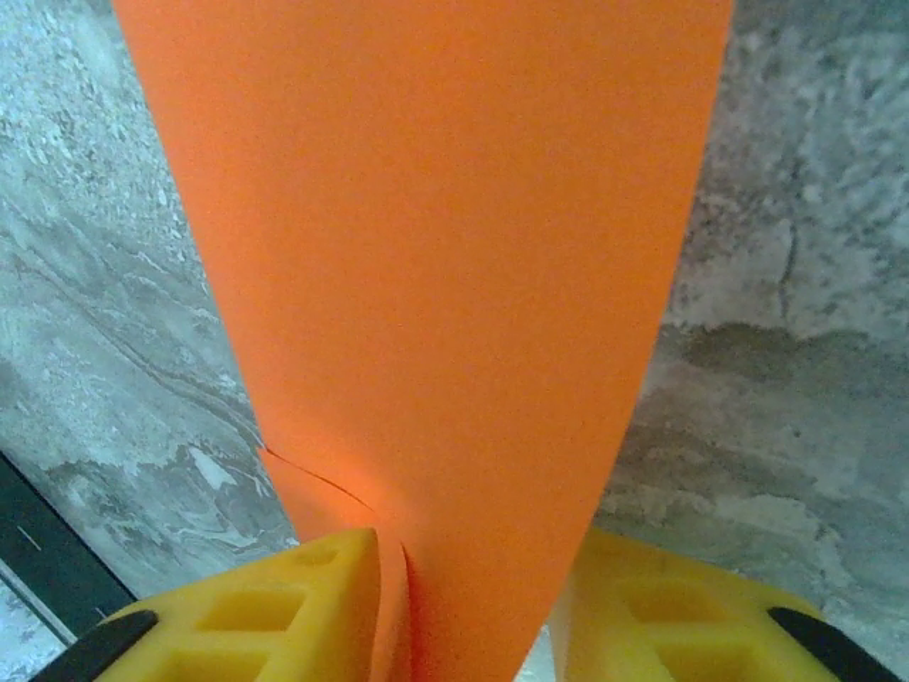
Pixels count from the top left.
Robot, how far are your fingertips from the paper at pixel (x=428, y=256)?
5.0 cm

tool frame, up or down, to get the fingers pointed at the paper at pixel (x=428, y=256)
up

